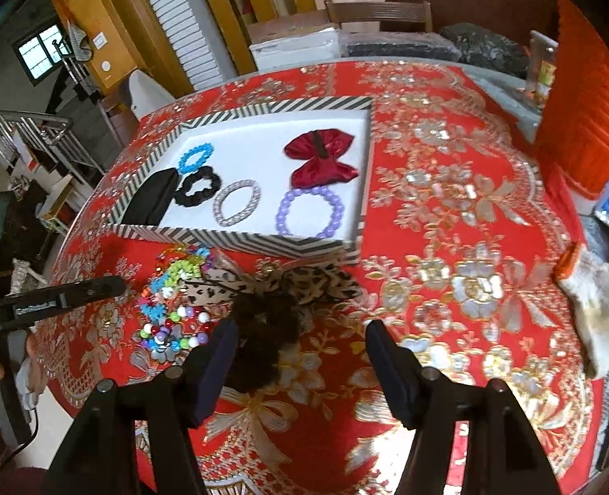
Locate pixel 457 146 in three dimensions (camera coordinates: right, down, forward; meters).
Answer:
(0.187, -0.124, 0.245)

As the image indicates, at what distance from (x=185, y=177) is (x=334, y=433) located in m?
0.32

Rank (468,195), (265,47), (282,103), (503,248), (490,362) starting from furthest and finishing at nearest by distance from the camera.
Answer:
(265,47) > (282,103) > (468,195) > (503,248) > (490,362)

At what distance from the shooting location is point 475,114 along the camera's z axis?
278 mm

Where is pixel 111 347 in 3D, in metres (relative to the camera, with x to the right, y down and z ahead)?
(-0.214, 0.109, 0.199)

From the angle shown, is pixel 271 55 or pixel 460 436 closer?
pixel 460 436

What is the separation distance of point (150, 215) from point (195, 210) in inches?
2.34

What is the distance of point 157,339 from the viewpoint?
0.611 feet

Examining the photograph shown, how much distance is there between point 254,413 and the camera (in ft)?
0.48

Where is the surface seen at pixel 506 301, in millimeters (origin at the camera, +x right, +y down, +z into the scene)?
(162, 40, 147)

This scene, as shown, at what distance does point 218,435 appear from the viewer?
0.461 ft

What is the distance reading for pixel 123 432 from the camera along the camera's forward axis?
0.04 m

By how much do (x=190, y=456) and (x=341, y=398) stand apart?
0.13m

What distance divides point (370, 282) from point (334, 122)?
0.23 metres

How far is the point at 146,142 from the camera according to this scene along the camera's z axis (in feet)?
1.57

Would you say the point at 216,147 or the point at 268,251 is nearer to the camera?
the point at 268,251

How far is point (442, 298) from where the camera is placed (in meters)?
0.16

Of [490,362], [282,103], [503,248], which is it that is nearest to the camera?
[490,362]

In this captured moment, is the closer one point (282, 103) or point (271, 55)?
point (282, 103)

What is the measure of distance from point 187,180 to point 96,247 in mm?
205

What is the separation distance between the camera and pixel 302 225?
0.733ft

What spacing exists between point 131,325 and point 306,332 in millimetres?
189

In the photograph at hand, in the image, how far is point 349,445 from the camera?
0.12 m
